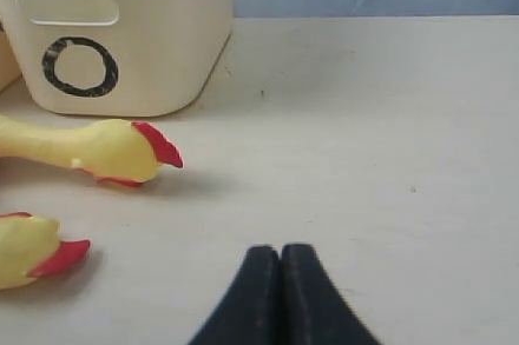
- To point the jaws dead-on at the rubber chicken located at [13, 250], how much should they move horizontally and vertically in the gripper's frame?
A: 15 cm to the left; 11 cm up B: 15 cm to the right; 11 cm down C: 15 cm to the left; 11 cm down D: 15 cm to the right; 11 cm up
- C
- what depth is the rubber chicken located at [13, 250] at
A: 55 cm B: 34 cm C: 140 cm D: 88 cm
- B
